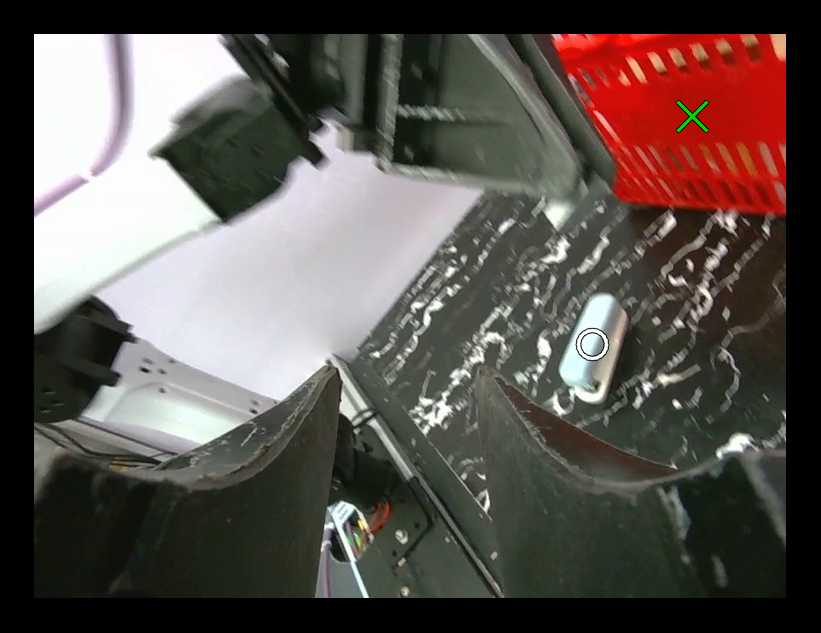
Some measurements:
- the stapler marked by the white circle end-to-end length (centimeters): 11
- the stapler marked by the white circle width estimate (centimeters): 5
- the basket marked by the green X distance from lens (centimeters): 36
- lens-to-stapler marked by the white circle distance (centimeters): 43
